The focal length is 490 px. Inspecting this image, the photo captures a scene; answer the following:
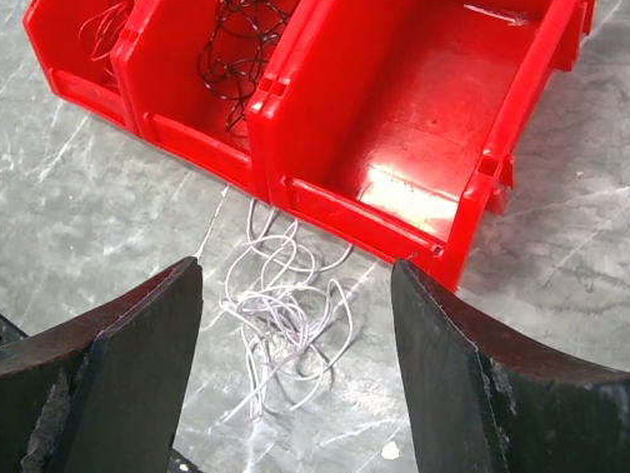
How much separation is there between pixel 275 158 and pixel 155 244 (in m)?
0.15

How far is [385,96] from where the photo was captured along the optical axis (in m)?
0.31

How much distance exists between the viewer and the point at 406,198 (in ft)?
0.96

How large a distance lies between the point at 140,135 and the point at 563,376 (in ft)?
1.10

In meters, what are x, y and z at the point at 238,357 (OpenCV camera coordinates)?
(-0.050, 0.078, 0.323)

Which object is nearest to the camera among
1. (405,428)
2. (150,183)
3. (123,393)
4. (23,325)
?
(123,393)

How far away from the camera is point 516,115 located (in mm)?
202

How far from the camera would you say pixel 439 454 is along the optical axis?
0.307 feet

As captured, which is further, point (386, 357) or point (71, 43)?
point (71, 43)

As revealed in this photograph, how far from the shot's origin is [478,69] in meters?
0.29

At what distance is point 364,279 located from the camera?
29.8cm

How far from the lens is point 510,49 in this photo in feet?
0.92

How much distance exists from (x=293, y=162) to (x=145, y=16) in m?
0.14

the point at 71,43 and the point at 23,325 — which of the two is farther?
the point at 23,325

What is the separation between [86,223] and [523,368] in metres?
0.40

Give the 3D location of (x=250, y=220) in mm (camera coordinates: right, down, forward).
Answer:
(-44, -11, 337)

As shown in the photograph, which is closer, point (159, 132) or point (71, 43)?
point (159, 132)

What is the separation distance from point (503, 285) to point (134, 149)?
29.7 centimetres

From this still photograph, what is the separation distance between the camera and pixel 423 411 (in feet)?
0.35

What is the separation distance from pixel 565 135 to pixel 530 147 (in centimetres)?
1.9

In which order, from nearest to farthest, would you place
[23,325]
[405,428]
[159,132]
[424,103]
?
[405,428] < [424,103] < [159,132] < [23,325]

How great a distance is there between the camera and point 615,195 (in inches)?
9.85

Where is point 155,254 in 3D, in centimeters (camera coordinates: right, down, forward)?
(-11.9, 1.3, 36.6)
